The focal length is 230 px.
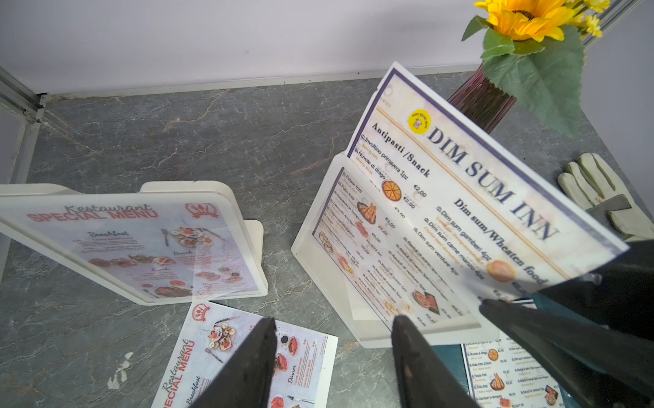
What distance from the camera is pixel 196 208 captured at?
16.9cm

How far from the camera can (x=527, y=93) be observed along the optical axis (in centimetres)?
21.6

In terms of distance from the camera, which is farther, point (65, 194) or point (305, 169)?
point (305, 169)

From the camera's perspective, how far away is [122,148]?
0.386 m

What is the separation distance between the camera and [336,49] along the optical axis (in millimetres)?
468

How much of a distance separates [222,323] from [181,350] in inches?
2.18

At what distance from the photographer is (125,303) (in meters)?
0.312

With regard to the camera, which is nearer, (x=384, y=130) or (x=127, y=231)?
(x=384, y=130)

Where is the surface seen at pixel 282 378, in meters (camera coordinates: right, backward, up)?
(-0.063, -0.302, -0.219)

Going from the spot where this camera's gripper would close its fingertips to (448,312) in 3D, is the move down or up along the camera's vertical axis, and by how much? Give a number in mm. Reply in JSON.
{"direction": "down", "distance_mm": 28}

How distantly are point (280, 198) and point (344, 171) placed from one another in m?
0.220

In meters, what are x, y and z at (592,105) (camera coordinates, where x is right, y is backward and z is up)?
(0.637, -0.555, 0.218)

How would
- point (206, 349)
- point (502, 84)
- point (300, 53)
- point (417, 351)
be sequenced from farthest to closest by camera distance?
point (300, 53)
point (206, 349)
point (502, 84)
point (417, 351)

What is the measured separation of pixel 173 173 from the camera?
1.249ft

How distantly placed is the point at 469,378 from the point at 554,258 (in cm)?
30.7

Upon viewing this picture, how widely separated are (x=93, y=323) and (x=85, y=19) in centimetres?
41.8

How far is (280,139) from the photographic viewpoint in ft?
1.402

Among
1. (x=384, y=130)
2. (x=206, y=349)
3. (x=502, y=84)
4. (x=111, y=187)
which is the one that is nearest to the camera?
(x=384, y=130)

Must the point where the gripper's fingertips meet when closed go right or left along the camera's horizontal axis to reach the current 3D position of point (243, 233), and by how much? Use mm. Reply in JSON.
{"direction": "left", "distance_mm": 76}

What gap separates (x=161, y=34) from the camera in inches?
15.28

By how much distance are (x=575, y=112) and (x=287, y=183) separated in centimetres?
35.4

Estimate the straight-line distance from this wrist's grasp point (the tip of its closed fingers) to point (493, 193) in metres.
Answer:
0.102

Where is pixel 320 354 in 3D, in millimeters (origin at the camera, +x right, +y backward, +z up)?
(-14, -317, -198)

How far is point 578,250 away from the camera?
103 millimetres

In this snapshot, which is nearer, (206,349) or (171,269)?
(171,269)

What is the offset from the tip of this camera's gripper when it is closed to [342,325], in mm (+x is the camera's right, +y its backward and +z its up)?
(18, -237, -118)

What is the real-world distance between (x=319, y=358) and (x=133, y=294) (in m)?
0.247
